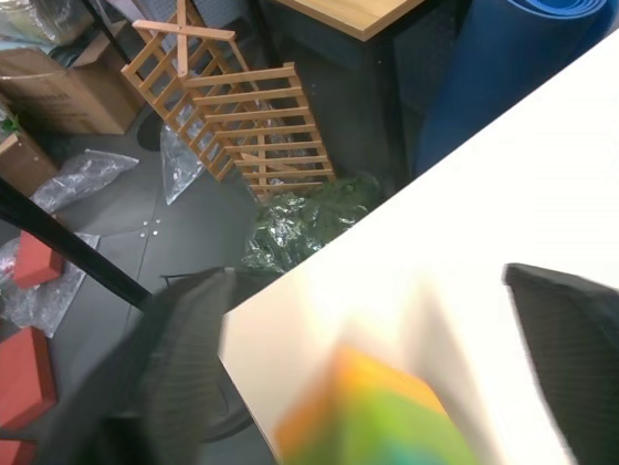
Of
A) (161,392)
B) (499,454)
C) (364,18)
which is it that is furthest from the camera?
(364,18)

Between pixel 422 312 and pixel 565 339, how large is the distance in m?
0.080

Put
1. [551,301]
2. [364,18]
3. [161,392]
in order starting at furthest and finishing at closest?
[364,18]
[551,301]
[161,392]

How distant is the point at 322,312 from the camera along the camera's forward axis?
16.9cm

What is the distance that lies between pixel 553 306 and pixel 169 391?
2.85 inches

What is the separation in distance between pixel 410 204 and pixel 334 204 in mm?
802

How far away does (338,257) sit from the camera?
0.181 m

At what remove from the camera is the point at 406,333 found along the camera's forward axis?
0.506ft

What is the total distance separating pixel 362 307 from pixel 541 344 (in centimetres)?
8.2

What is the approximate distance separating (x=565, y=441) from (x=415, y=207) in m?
0.116

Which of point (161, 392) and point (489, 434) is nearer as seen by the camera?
point (161, 392)

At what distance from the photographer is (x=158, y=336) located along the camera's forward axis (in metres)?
0.068

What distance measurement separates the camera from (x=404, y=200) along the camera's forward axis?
18.7cm

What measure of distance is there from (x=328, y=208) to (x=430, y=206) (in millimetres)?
804

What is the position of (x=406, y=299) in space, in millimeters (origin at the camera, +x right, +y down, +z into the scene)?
(36, 25, 162)

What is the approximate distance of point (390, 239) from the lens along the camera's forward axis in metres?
0.178

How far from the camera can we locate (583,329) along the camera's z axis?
7.3 cm

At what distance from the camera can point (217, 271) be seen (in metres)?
0.098

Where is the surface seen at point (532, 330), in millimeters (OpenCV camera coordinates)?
(49, 21, 93)

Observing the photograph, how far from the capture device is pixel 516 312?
0.100 meters

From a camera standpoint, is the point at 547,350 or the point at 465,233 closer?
the point at 547,350

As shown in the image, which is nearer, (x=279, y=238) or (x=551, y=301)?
(x=551, y=301)

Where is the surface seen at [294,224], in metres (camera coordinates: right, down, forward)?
(-0.033, -0.018, 0.991)
